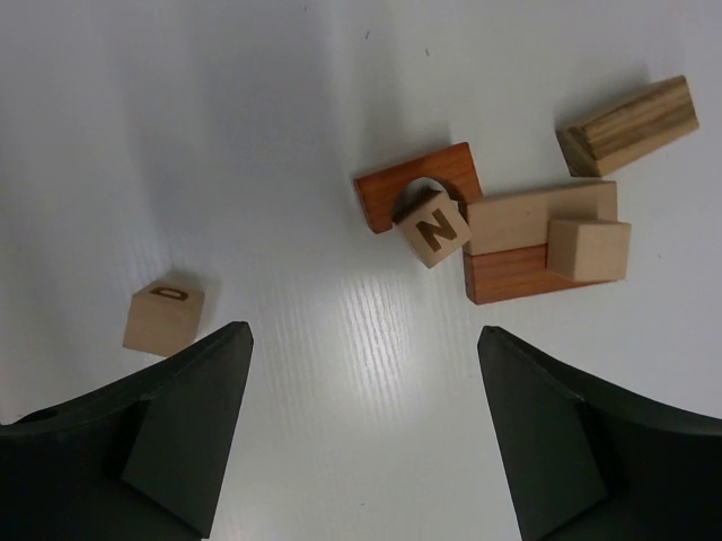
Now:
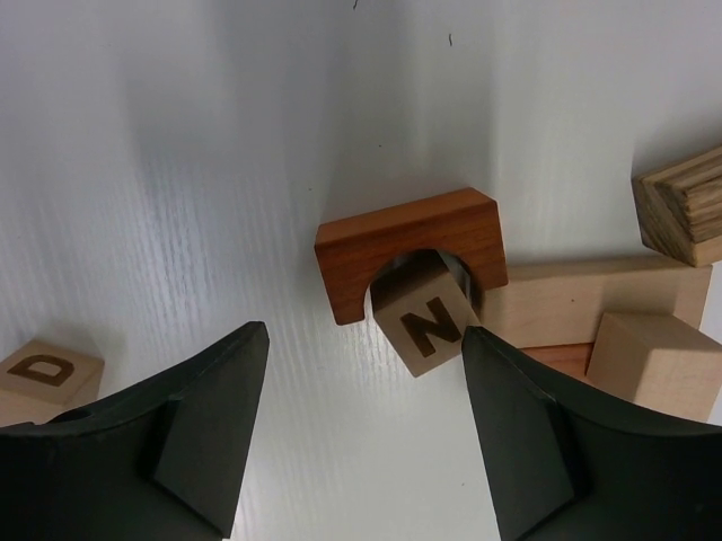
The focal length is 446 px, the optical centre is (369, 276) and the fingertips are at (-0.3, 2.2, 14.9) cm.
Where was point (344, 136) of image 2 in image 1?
[366, 115]
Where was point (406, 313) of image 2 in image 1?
[419, 221]
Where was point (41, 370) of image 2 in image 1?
[168, 293]
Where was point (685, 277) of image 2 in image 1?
[600, 191]
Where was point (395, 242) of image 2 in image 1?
[407, 173]
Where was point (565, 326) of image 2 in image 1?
[526, 232]
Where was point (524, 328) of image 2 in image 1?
[499, 235]
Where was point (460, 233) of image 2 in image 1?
[448, 164]
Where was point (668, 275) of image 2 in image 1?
[589, 190]
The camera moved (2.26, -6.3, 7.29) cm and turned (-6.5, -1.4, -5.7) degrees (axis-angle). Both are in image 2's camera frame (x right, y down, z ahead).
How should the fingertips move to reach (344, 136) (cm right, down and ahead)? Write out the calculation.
Match in image 1: (366, 115)
Lens distortion: small
With the camera's turn undone = (366, 115) rotated by (6.5, 1.4, 5.7) degrees = (396, 56)
Shift in y = 56 - 136 = -80 px
Pixels from centre = 56 - 276 = -220 px
Depth = (focal length * move down - pixels from centre * move ahead) / shift = (446 * (-6.3) - (-220) * 7.29) / (-80) = (-2809.8 - (-1603.8)) / (-80) = -1206 / (-80) = 15.1 cm
Right of the camera = (x - centre x) * depth / focal length = (344 - 369) * 15.1 / 446 = -0.8 cm
Down from the camera = (y - centre y) * depth / focal length = (136 - 276) * 15.1 / 446 = -4.7 cm
Offset = (right, down, depth) - fingertips = (-0.8, -4.7, 15.1) - (-0.3, 2.2, 14.9) = (-0.5, -6.9, 0.2) cm
Between the fingers? no
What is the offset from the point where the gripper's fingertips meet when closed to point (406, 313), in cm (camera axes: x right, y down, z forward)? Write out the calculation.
Match in image 1: (419, 221)
Lens distortion: small
With the camera's turn undone = (419, 221) rotated by (6.5, 1.4, 5.7) degrees = (439, 174)
Shift in y = 174 - 313 = -139 px
Pixels from centre = 174 - 276 = -102 px
Depth = (focal length * move down - pixels from centre * move ahead) / shift = (446 * (-6.3) - (-102) * 7.29) / (-139) = (-2809.8 - (-743.58)) / (-139) = -2066.22 / (-139) = 14.9 cm
Right of the camera = (x - centre x) * depth / focal length = (406 - 369) * 14.9 / 446 = 1.2 cm
Down from the camera = (y - centre y) * depth / focal length = (313 - 276) * 14.9 / 446 = 1.2 cm
Offset = (right, down, depth) - fingertips = (1.2, 1.2, 14.9) - (-0.3, 2.2, 14.9) = (1.5, -1.0, 0.0) cm
Between the fingers? maybe
